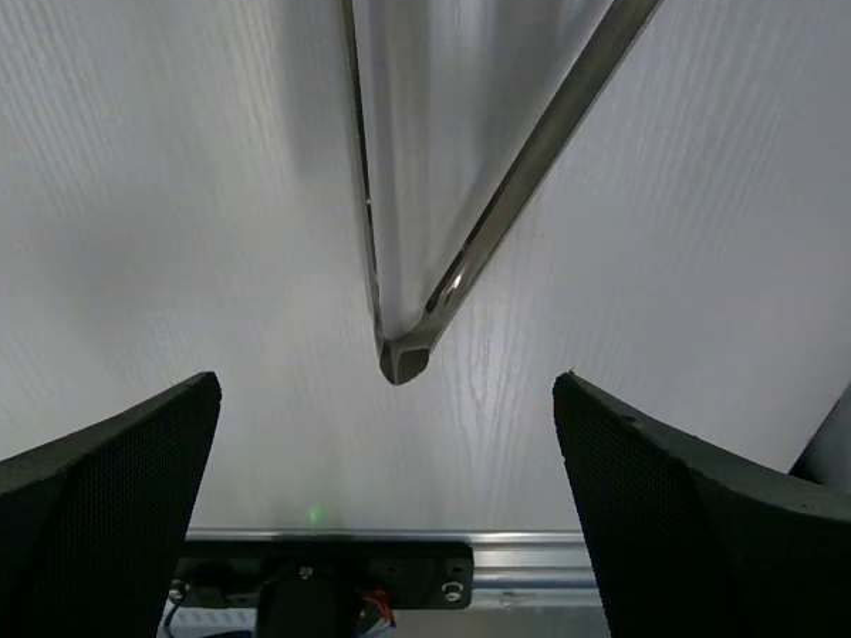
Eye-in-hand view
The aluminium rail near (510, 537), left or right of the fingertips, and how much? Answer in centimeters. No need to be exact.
Looks like 7cm right.
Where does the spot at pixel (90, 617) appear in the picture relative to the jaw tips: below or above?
The spot at pixel (90, 617) appears below the jaw tips in the picture.
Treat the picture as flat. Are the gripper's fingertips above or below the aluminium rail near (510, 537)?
In the picture, the gripper's fingertips are above the aluminium rail near (510, 537).
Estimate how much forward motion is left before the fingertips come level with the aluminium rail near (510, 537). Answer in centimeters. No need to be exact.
It's 2cm.
